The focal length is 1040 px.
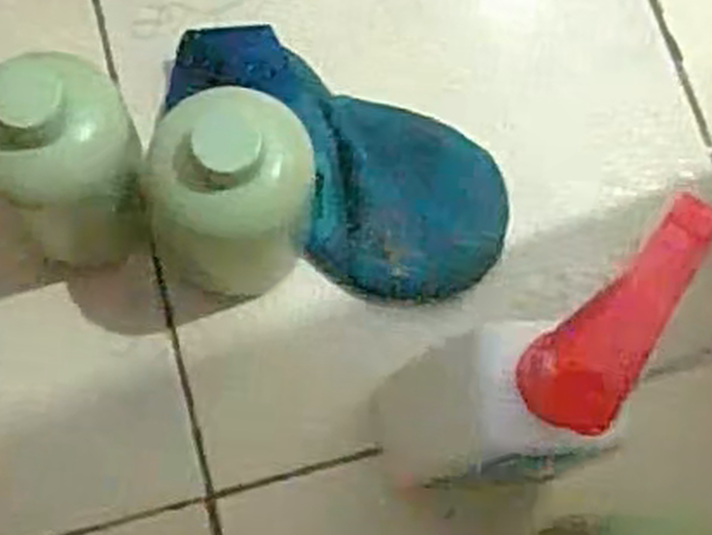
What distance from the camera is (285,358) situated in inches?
20.79

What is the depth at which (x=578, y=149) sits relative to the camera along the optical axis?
1.870 feet

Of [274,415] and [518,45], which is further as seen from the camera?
[518,45]

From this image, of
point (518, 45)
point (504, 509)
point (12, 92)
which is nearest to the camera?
point (12, 92)

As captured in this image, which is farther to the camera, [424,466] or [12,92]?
[424,466]

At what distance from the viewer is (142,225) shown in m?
0.516

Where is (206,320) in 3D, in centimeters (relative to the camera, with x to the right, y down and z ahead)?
(-7.7, 2.6, 52.5)

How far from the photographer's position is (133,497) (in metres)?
0.508

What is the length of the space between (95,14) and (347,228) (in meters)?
0.190

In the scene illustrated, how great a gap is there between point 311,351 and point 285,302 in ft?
0.091

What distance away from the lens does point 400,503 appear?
0.511 m

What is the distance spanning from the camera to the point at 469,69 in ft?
1.885

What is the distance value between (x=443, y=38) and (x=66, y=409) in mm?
284

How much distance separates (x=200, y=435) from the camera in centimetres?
51.9

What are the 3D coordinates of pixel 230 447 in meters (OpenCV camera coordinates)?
(-0.063, 0.089, 0.518)

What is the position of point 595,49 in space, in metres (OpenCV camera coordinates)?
(0.131, -0.121, 0.576)

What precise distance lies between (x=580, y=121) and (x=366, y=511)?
23.8 centimetres

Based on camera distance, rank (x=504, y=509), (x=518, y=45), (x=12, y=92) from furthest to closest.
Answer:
(x=518, y=45) → (x=504, y=509) → (x=12, y=92)

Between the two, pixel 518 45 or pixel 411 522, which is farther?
pixel 518 45

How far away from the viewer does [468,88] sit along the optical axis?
0.575 metres

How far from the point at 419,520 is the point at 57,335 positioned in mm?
201

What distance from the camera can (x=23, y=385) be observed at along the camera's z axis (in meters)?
0.512

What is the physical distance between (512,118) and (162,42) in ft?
0.651
